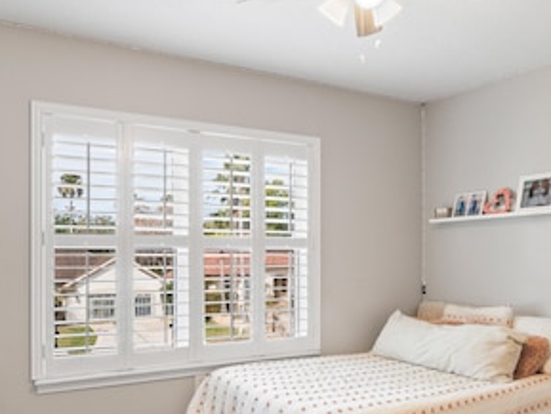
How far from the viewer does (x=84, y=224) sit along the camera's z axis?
3.26 meters

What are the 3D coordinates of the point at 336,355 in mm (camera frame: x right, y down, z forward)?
(455, 1109, 3970)

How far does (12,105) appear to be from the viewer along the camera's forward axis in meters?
3.17

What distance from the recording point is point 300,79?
4.08 m

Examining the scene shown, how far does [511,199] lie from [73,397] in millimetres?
3143

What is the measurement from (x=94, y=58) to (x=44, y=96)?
378 millimetres

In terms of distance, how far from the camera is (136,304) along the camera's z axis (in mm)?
3358

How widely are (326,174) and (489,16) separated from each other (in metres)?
1.59

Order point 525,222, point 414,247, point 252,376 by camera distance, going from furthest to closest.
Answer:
1. point 414,247
2. point 525,222
3. point 252,376

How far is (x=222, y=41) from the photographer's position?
11.1ft

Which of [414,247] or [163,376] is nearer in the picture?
[163,376]

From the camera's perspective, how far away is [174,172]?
3562mm

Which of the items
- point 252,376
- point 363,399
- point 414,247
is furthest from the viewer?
point 414,247

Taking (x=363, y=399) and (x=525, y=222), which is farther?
(x=525, y=222)

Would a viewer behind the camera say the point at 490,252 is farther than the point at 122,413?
Yes

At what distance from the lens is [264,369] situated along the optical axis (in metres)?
3.35

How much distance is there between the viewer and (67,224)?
3.22 m

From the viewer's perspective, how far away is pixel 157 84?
3.57 meters

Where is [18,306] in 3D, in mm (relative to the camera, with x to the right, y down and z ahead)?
(-1434, 564, 3078)

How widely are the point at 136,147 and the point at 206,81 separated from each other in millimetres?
679

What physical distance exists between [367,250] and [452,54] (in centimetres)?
156

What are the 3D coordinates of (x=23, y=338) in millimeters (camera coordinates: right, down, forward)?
(-1407, 746, 3069)

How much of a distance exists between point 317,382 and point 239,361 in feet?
2.55
